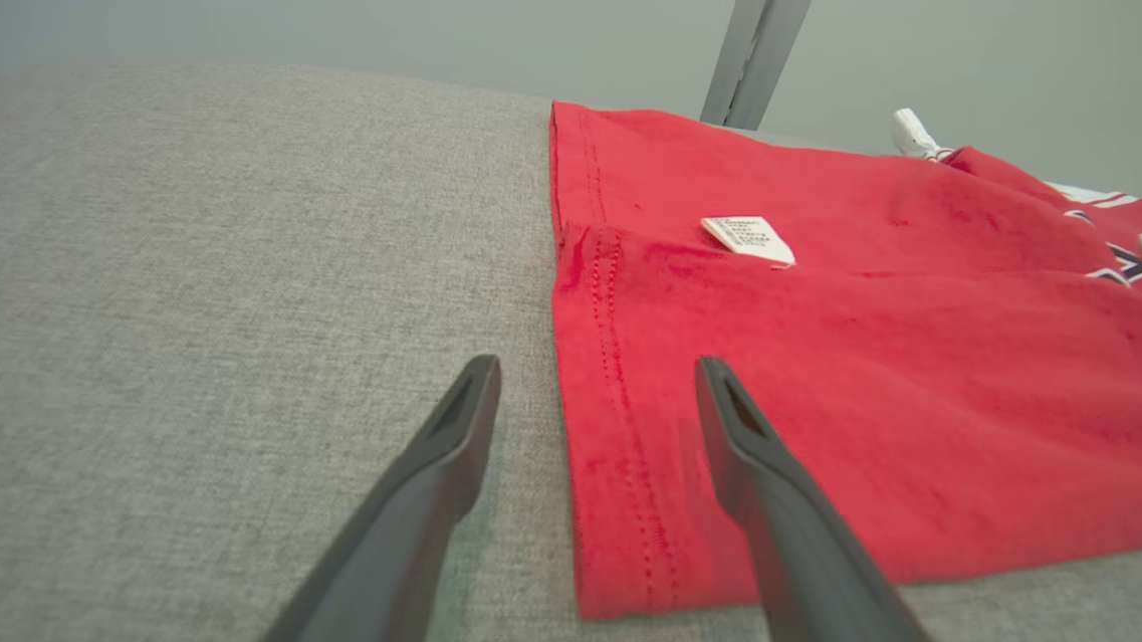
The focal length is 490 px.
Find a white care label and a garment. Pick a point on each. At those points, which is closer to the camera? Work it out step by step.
White care label: pixel (740, 232), depth ≈ 17.6 cm
Garment: pixel (990, 393), depth ≈ 14.2 cm
Compare the depths: 14.2 < 17.6
Closer: garment
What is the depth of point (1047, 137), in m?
0.584
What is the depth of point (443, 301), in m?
0.143
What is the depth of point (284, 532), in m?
0.095
